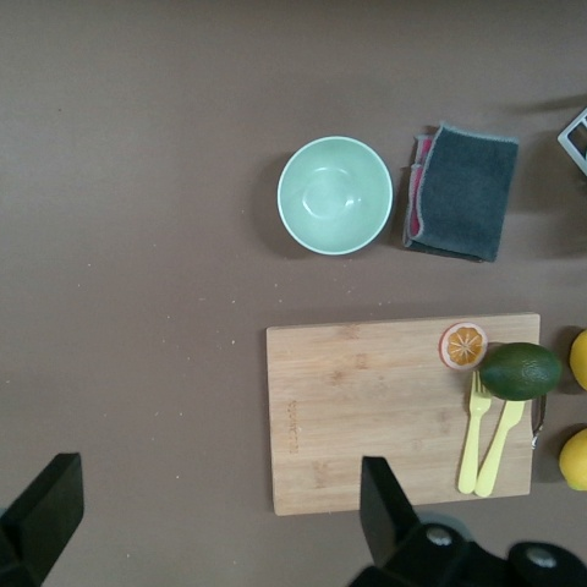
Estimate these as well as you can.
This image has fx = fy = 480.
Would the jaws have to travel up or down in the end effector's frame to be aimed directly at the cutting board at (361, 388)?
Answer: Down.
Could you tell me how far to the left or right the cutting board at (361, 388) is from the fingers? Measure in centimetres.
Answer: Right: 13.8 cm.
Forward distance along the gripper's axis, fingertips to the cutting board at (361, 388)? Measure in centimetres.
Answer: 39.0 cm.
